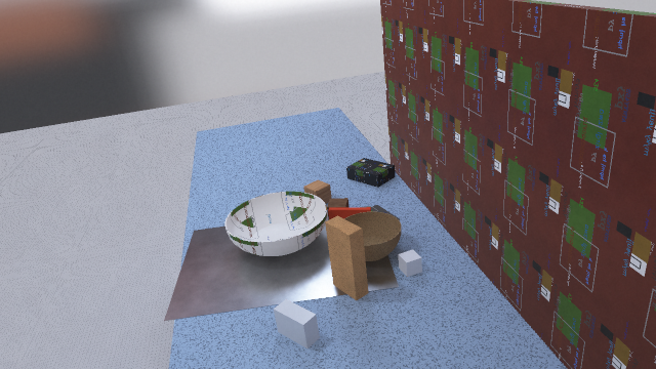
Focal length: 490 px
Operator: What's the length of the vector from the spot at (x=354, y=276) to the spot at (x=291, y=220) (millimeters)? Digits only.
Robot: 303
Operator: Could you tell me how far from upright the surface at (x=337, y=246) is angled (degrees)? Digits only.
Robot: 0
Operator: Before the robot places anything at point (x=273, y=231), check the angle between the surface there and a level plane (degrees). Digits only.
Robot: 0
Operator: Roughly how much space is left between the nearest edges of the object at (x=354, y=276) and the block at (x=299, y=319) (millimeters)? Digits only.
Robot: 96
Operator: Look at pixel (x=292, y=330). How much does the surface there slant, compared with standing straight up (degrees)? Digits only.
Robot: 0
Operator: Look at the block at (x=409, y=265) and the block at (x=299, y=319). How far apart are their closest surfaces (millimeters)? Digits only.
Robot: 199
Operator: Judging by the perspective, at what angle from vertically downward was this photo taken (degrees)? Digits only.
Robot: 65
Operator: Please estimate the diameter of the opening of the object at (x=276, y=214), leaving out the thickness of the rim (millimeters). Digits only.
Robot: 199
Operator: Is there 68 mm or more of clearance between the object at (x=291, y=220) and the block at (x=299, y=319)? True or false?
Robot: true
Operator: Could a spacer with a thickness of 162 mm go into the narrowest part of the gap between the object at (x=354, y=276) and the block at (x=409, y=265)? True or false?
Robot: false
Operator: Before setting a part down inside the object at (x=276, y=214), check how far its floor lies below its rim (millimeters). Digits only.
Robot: 56
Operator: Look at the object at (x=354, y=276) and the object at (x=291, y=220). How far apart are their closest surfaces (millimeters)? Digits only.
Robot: 91
